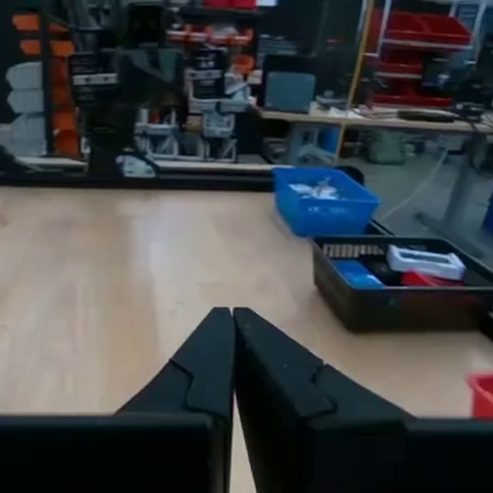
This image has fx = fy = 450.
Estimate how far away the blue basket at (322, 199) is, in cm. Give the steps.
Physical size ≈ 14.3 cm
Opposite edges: (275, 201), (378, 201)
Apparent size = 378 − 275 = 103 px
Depth = focal length × physical size / apparent size = 450 × 14.3 / 103 = 62.5 cm
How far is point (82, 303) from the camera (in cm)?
42.3
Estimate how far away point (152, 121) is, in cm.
236.4
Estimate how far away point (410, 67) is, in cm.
346.6
